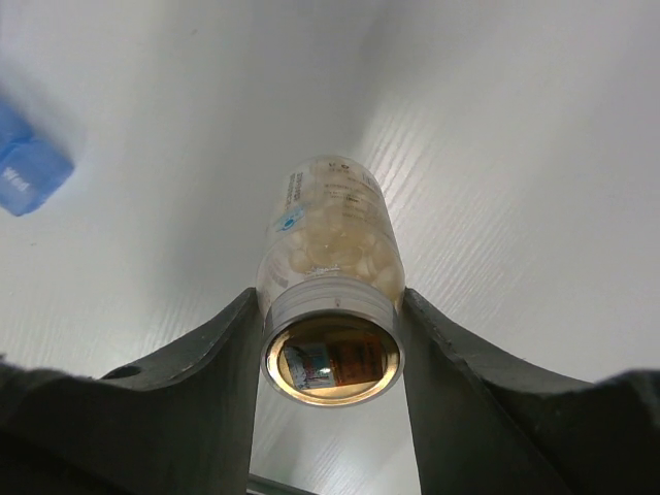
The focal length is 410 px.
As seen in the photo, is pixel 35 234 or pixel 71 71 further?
pixel 35 234

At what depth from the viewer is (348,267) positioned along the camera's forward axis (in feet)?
0.408

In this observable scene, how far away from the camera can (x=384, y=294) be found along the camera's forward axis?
125 mm

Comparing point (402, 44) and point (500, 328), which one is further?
point (500, 328)

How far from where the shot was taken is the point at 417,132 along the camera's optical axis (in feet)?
0.796

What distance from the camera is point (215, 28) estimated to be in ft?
0.719

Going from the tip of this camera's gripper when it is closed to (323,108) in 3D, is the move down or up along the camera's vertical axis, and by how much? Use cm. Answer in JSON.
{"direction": "up", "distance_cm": 9.6}

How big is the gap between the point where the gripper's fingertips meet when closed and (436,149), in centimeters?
13.9

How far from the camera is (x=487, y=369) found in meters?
0.077

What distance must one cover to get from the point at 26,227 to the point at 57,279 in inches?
1.58

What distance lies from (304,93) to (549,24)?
0.141 m

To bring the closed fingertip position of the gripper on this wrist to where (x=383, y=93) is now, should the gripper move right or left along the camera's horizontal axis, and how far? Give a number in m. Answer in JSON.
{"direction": "right", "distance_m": 0.031}

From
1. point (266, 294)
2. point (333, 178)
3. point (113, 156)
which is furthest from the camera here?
point (113, 156)

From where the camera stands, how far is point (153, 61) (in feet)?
0.738

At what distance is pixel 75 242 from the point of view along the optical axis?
26.7cm

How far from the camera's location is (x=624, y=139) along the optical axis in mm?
247

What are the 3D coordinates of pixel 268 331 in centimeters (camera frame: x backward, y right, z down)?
(-11.8, -1.9, 2.6)

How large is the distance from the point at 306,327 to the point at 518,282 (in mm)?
230

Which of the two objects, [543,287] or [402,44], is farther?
[543,287]

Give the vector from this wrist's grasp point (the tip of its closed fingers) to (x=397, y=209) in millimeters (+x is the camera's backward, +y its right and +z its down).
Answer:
(-112, 44, -39)

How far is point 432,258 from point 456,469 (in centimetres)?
25.4

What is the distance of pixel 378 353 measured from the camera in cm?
8.5

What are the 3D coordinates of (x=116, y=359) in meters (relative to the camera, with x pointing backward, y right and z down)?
(-0.305, -0.165, 0.089)

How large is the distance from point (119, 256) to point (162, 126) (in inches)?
3.75

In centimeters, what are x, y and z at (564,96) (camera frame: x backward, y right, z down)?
(-23.6, 13.8, -8.7)

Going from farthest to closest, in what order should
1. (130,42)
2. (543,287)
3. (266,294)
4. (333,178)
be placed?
(543,287) → (130,42) → (333,178) → (266,294)

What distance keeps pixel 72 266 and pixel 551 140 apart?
32.4 centimetres
